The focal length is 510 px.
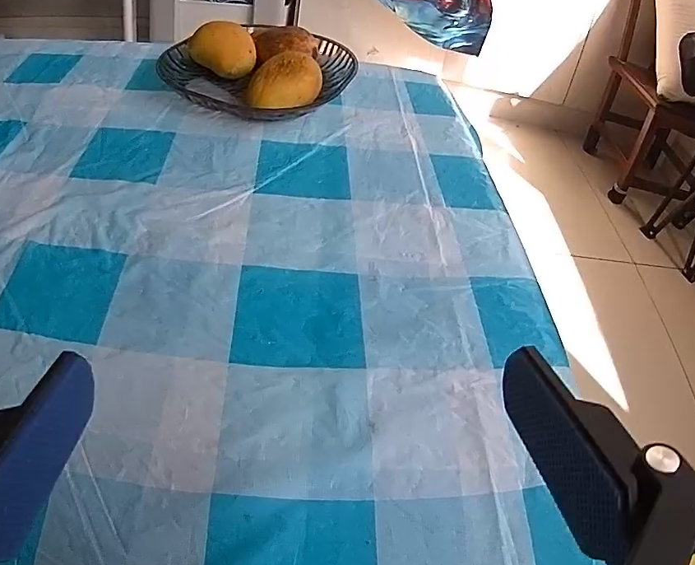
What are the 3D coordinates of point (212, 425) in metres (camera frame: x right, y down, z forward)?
(-0.048, 0.053, 0.176)

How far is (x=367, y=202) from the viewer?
0.281 meters

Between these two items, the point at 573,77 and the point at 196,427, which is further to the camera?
the point at 573,77

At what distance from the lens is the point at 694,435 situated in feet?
2.304

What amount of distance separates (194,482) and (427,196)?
0.673 feet

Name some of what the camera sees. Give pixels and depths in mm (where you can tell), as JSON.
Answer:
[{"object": "wooden chair", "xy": [639, 117]}, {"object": "fruit bowl", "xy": [258, 70], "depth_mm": 329}]

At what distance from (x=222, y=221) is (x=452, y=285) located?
0.120 meters

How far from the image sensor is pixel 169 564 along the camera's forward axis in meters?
0.136

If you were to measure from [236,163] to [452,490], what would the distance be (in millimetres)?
215

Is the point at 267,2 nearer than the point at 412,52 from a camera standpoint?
Yes

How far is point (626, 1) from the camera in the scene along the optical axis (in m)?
1.064

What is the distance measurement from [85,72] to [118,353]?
27.2 cm

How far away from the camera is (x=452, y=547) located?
155 millimetres

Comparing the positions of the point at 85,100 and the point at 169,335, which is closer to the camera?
the point at 169,335

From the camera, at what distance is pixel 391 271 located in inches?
9.69

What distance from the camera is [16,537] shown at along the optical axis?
0.064m

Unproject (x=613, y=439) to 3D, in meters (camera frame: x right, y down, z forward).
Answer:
(0.047, 0.029, 0.079)

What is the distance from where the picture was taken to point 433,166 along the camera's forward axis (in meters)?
0.316
